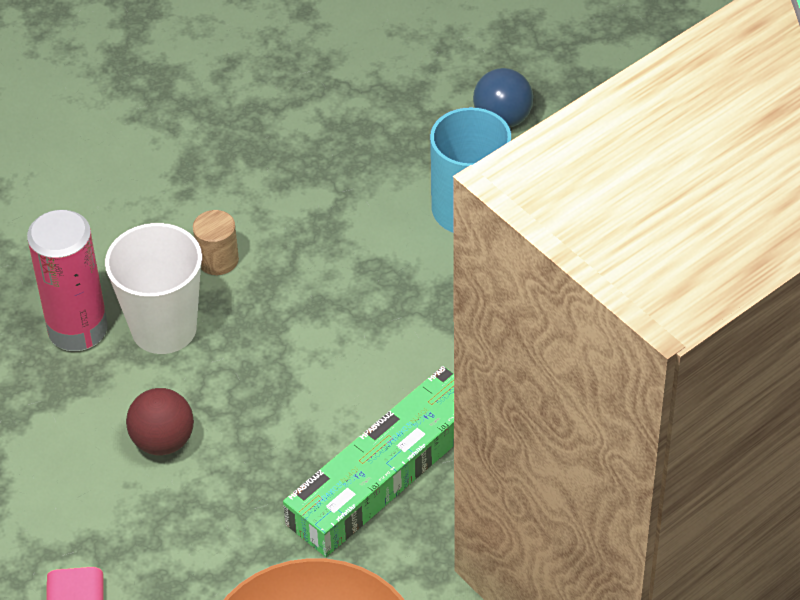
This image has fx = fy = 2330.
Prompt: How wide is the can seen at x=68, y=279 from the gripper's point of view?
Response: roughly 5 centimetres

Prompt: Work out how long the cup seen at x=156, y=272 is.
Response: roughly 11 centimetres

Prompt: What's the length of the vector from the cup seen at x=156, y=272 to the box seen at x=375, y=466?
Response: roughly 28 centimetres

